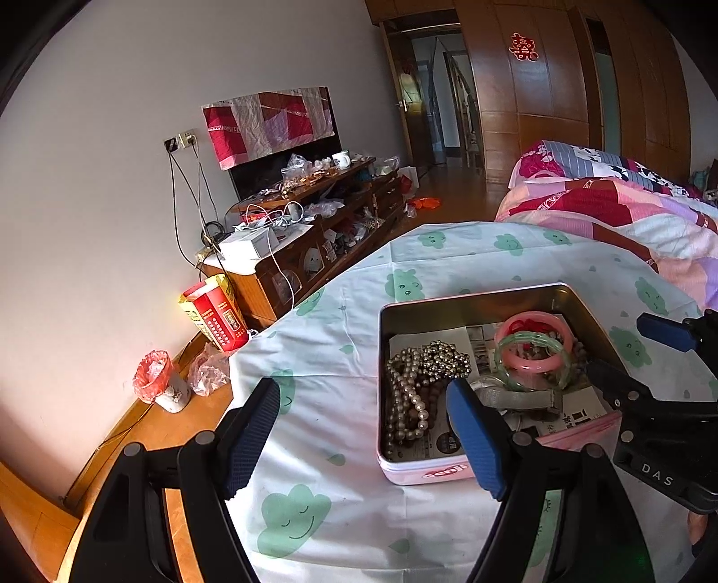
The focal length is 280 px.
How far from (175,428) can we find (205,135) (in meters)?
1.388

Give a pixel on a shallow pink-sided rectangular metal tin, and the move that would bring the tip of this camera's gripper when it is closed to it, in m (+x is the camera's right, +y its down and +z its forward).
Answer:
[420, 469], offset (0.034, 0.058, 0.008)

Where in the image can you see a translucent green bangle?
(532, 359)

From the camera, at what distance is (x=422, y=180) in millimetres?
2982

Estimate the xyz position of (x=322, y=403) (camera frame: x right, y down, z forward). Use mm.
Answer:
(-33, 81, 225)

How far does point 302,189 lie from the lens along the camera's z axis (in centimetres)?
121.6

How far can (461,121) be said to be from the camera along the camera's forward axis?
3.531 m

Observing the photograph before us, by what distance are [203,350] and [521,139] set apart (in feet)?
10.468

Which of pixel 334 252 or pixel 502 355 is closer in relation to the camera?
pixel 502 355

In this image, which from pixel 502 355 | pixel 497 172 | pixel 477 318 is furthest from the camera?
pixel 497 172

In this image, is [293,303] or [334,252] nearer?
[293,303]

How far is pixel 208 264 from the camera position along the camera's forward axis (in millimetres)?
1142

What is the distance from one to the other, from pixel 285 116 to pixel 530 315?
156.3 cm

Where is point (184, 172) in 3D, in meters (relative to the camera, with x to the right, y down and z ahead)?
(-0.841, -0.647, 0.991)

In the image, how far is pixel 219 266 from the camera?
1111 millimetres

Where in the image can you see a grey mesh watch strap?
(516,397)

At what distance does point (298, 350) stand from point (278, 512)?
16.5 cm

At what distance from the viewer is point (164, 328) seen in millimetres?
1094

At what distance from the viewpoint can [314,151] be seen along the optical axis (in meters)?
1.493

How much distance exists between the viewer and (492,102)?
6.461 ft
